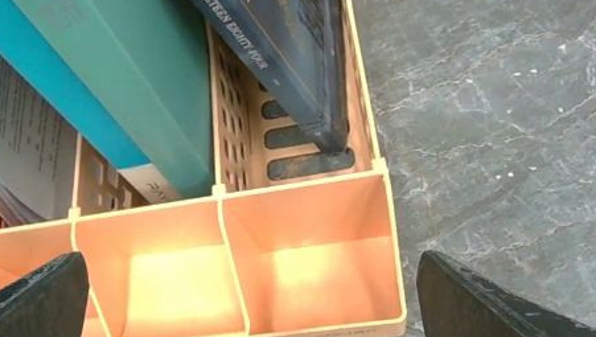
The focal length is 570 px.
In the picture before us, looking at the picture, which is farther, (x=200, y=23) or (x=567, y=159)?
(x=567, y=159)

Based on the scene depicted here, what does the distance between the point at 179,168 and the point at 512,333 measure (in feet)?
0.695

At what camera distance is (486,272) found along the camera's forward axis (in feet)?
1.097

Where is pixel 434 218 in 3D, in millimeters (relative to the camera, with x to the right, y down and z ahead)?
(82, 31, 355)

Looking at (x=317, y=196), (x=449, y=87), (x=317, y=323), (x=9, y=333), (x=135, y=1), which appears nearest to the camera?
(x=9, y=333)

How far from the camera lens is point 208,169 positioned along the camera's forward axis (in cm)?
29.5

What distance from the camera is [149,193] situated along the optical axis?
12.00 inches

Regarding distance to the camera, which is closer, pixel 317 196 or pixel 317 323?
pixel 317 196

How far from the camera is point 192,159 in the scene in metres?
0.279

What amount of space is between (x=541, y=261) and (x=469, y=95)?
11.8cm

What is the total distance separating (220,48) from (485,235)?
0.636 feet

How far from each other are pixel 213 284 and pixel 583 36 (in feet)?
0.955

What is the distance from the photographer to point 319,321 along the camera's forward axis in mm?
335

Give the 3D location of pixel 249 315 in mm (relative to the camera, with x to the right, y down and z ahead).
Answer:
(-27, 79, 302)

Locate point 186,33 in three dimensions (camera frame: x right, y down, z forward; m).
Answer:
(-0.056, -0.067, 0.286)

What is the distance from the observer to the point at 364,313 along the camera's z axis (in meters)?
0.333

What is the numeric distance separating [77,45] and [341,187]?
14.2cm

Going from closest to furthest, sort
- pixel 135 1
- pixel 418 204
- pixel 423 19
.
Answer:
pixel 135 1, pixel 418 204, pixel 423 19

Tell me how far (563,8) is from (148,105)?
30.8 cm

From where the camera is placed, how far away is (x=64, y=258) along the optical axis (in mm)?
133

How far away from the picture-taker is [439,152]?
373mm

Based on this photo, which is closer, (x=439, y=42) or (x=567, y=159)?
(x=567, y=159)

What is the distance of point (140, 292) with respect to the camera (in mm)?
336
